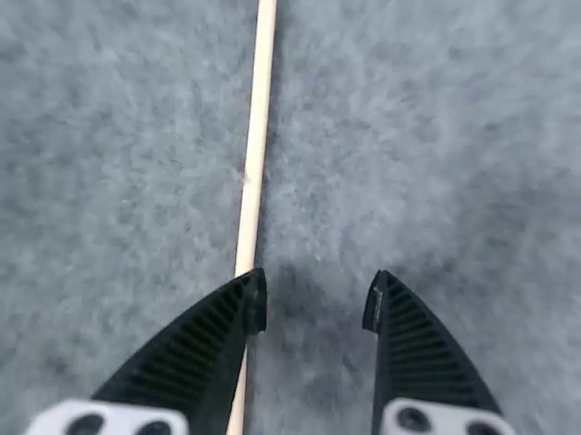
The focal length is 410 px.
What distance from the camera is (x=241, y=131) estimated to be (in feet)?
0.404

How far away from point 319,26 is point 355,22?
1.1 centimetres

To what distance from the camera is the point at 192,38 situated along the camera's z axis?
121 millimetres

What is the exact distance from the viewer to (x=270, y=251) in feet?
0.412

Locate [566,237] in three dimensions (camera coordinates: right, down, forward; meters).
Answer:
(0.088, 0.006, 0.135)

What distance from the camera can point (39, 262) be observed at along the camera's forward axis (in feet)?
0.389

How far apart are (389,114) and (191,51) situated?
6.3 cm

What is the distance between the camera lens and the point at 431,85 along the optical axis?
12.8cm

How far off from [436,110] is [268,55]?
2.15 inches

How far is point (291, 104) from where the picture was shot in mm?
124

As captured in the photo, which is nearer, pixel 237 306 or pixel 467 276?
pixel 237 306

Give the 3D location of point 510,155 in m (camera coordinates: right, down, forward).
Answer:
(0.068, -0.020, 0.132)

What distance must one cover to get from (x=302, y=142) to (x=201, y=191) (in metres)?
0.034

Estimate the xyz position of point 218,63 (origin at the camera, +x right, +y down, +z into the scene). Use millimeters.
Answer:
(-24, -46, 122)

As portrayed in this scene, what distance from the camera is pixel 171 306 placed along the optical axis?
4.85 inches

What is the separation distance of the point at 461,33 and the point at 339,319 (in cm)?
9.8

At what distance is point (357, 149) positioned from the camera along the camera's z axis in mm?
127

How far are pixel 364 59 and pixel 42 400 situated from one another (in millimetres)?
141

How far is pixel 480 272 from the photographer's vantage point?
13.3 centimetres
